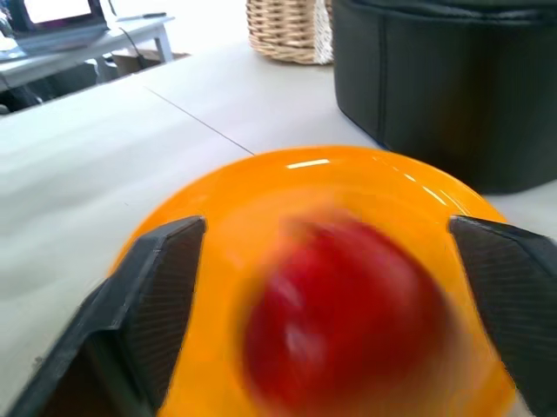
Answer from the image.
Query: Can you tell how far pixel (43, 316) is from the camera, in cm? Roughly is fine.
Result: approx. 19 cm
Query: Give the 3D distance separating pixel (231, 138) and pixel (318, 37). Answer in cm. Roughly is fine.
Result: approx. 20 cm
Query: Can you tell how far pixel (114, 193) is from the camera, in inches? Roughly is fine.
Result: approx. 11 in
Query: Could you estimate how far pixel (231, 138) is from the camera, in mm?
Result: approx. 327 mm
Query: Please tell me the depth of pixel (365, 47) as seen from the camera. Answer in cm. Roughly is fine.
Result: approx. 25 cm
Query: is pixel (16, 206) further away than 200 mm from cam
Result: yes
